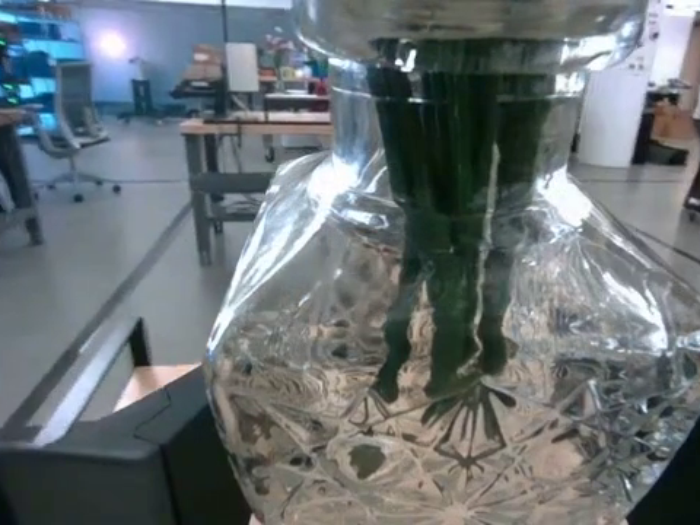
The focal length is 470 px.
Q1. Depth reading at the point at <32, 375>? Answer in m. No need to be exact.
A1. 1.9 m

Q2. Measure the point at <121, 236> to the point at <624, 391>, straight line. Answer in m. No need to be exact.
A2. 3.6 m

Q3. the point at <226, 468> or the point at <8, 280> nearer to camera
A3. the point at <226, 468>

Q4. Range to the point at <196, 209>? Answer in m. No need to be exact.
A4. 3.0 m

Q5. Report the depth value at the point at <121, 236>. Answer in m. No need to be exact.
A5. 3.3 m

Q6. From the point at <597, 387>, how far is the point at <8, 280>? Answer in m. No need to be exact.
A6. 3.2 m

